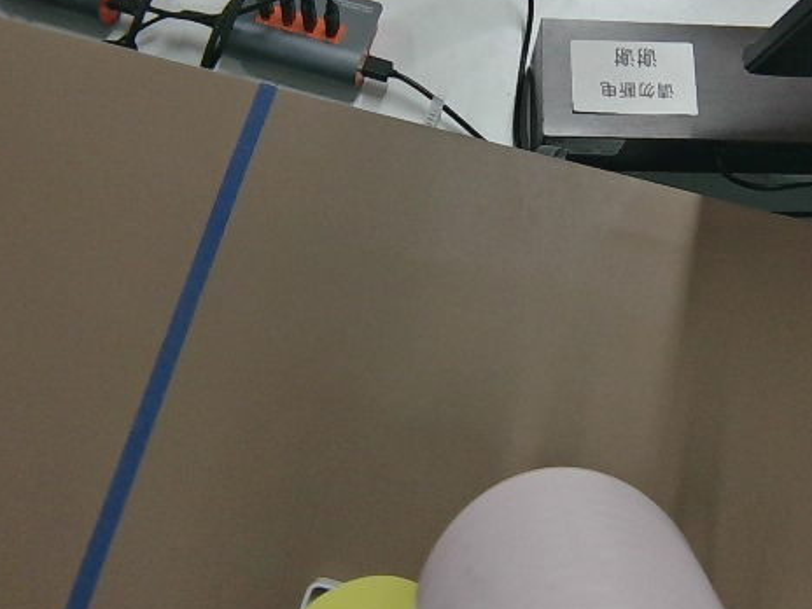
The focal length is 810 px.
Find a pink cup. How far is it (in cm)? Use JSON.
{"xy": [567, 566], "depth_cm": 15.6}
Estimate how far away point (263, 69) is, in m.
0.54
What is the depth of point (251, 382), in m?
0.41
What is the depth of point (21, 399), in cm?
39.9
